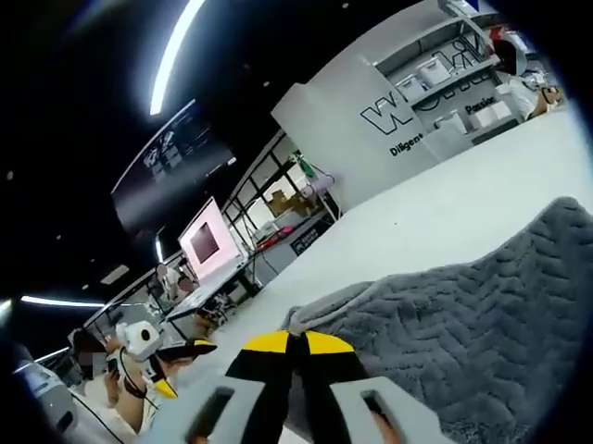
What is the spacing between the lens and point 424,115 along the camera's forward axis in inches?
65.60

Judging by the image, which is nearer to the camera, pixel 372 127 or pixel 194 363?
pixel 194 363

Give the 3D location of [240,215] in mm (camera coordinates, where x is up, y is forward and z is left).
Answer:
(641, 5429, 1654)

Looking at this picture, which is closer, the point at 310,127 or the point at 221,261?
the point at 221,261

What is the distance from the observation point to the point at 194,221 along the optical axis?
69.5cm

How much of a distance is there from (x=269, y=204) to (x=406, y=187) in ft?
8.285

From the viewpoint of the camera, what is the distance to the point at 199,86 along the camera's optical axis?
1601mm

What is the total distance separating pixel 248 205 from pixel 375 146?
369.3 centimetres

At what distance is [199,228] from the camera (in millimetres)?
687

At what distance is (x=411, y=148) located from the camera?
2024 millimetres

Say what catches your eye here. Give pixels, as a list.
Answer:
- textured grey towel [473,314]

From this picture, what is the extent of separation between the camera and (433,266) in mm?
228

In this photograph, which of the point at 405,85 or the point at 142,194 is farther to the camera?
the point at 405,85

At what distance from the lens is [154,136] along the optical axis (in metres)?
0.557

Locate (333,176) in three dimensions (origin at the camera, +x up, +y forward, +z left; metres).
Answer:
(0.908, 2.768, -0.519)

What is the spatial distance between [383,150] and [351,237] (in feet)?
7.259

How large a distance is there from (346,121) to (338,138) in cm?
27.6

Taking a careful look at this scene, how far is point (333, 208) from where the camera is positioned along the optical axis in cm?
282.1
